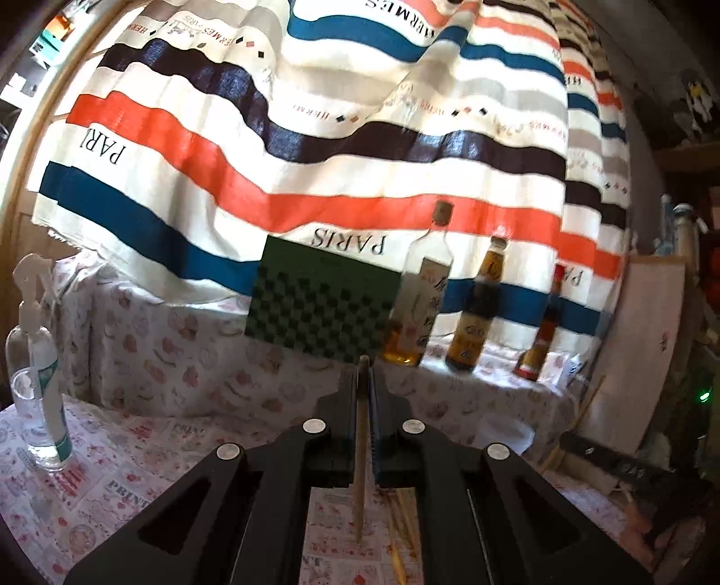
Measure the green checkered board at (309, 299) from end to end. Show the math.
True span: about 17.0 cm
Endpoints: (254, 284), (385, 321)
Span in the image = sqrt((385 - 254)^2 + (321 - 284)^2) = 136 px
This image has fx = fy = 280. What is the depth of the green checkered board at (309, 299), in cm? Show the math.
Distance = focal length * true span / span in the image = 280 * 17.0 / 136 = 35.0 cm
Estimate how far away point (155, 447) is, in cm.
24.2
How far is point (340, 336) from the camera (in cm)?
34.5
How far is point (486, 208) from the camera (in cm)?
42.8
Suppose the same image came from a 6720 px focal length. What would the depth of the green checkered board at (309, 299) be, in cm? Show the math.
Distance = focal length * true span / span in the image = 6720 * 17.0 / 136 = 840.0 cm
